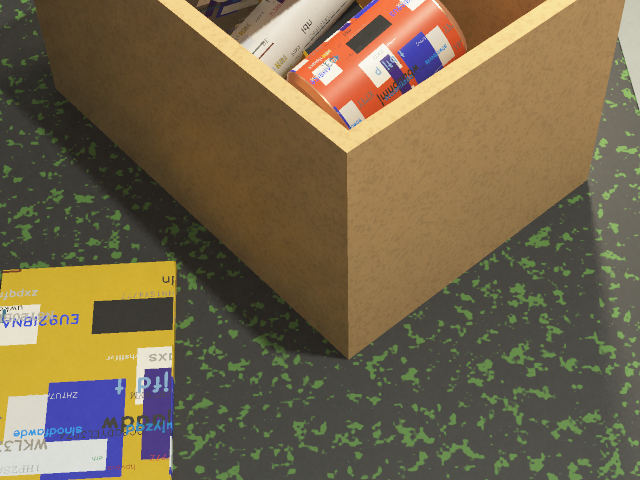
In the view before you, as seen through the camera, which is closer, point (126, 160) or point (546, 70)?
point (546, 70)

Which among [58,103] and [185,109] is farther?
[58,103]

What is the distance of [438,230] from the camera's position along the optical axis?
0.905 metres

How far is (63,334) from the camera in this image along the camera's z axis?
938 mm

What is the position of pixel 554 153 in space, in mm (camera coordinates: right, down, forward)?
(176, -65, 961)

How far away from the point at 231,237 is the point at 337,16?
0.193 meters

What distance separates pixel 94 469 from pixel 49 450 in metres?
0.036

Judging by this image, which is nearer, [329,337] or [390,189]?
[390,189]

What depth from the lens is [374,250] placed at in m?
0.857

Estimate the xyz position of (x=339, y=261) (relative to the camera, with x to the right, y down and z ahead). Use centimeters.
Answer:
(1.3, 1.4, 85.0)

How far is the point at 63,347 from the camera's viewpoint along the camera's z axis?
93.1 cm

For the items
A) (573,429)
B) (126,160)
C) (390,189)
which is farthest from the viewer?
(126,160)

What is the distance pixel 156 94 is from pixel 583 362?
367 millimetres

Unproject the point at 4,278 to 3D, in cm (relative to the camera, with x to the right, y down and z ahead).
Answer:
(-24.0, 2.9, 97.2)

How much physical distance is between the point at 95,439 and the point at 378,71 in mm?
317

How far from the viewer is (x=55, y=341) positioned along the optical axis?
935 millimetres

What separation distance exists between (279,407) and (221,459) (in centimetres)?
5.7

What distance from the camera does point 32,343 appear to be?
0.934 meters

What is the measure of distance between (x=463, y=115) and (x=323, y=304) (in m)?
0.176

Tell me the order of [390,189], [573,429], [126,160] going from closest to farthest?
[390,189] < [573,429] < [126,160]

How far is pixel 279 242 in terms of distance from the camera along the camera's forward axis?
91.2 cm

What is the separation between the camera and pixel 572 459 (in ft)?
2.871

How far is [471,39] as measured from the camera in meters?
1.032
